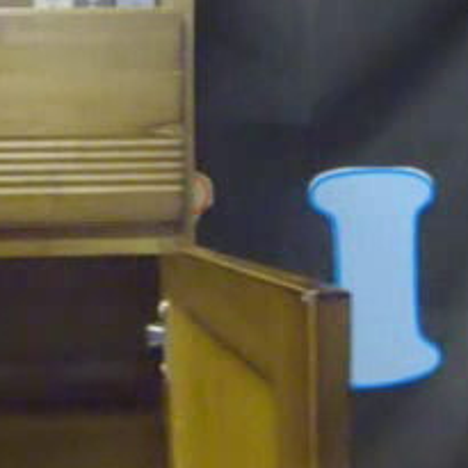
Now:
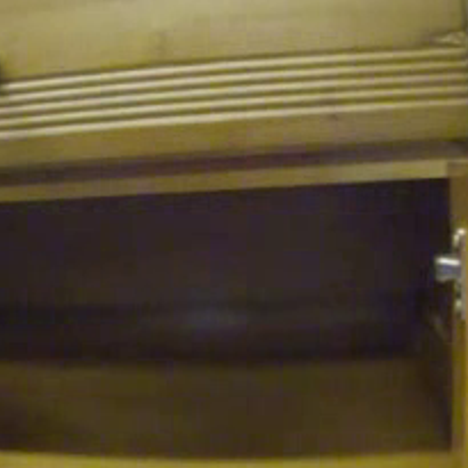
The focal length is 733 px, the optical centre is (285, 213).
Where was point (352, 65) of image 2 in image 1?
[76, 150]
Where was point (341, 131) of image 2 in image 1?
[55, 209]
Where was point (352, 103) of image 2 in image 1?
[67, 185]
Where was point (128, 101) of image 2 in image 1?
out of view
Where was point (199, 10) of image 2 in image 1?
out of view
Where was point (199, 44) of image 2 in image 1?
out of view
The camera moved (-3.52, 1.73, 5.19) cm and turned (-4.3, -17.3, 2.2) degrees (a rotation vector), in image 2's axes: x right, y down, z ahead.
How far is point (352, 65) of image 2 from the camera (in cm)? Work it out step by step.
Same point in image 1: (76, 150)
Lens distortion: too large to triangulate
Estimated depth: about 38.5 cm
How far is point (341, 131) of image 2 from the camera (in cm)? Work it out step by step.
Same point in image 1: (55, 209)
Lens distortion: too large to triangulate
Estimated depth: about 38.5 cm
